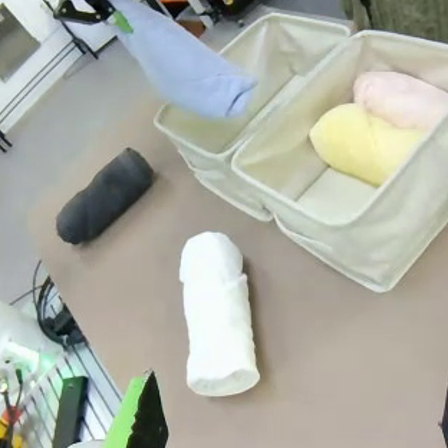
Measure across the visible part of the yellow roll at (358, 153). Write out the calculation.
True size: about 8.8 cm
Edges: (350, 174), (374, 115)
Apparent size = sqrt((374 - 350)^2 + (174 - 115)^2) = 64 px
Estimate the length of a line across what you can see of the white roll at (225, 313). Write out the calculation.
True size: about 7.9 cm
Edges: (186, 316), (251, 312)
Apparent size = sqrt((251 - 186)^2 + (316 - 312)^2) = 65 px
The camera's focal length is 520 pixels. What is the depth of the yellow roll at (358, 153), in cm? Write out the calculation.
Depth = focal length * true size / apparent size = 520 * 8.8 / 64 = 71.5 cm
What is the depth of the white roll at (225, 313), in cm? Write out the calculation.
Depth = focal length * true size / apparent size = 520 * 7.9 / 65 = 63.2 cm
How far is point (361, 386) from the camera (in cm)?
56.2
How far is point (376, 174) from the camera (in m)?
0.68
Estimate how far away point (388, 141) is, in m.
0.63
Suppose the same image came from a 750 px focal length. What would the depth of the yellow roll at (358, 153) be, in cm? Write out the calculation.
Depth = focal length * true size / apparent size = 750 * 8.8 / 64 = 103.1 cm
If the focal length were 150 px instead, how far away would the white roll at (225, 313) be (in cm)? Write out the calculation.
Depth = focal length * true size / apparent size = 150 * 7.9 / 65 = 18.2 cm
